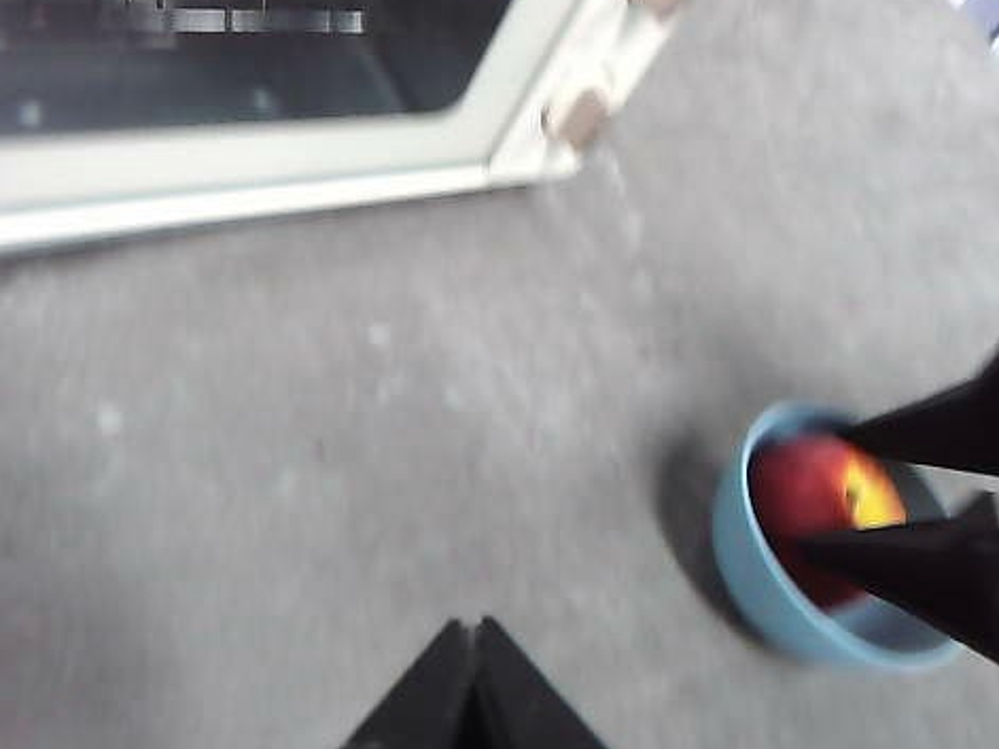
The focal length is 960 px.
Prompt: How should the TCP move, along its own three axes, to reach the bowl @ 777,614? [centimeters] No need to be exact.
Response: right: 12, then down: 15, then forward: 24

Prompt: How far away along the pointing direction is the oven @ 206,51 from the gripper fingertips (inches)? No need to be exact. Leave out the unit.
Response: 10

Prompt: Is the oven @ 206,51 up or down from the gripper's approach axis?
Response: up

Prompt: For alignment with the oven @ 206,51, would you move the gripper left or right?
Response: left

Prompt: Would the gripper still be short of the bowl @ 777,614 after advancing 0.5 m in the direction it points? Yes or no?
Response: No.

